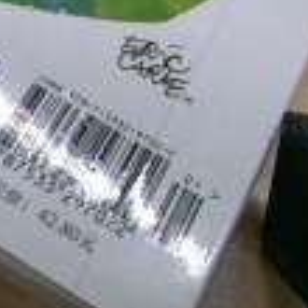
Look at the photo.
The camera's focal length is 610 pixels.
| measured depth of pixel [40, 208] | 3 in |
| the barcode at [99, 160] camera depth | 3 in |
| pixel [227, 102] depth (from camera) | 4 in |
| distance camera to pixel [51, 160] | 3 in |
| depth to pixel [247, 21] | 4 in |
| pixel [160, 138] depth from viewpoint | 3 in |
